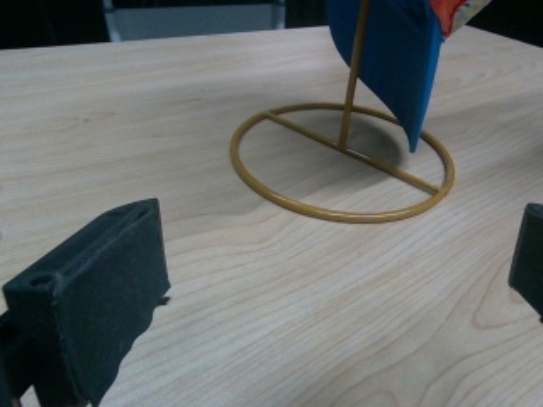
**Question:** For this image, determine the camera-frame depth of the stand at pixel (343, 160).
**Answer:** 25.8 cm

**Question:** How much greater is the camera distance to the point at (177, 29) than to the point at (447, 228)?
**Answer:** 144.2 cm

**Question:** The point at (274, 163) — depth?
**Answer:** 25.3 cm

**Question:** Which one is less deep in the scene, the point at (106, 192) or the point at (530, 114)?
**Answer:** The point at (106, 192)

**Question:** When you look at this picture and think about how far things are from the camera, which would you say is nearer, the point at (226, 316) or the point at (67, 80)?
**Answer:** The point at (226, 316)

